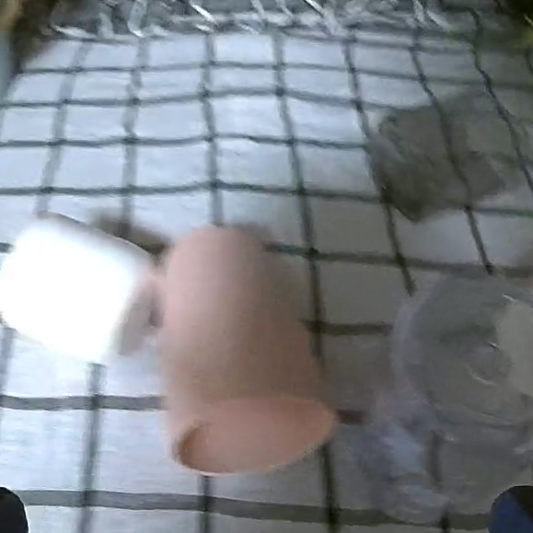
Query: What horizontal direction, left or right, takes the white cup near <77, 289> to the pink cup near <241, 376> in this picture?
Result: Right.
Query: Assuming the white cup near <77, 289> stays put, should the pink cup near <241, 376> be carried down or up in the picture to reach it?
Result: Up.
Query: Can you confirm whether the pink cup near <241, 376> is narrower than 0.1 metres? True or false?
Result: True.
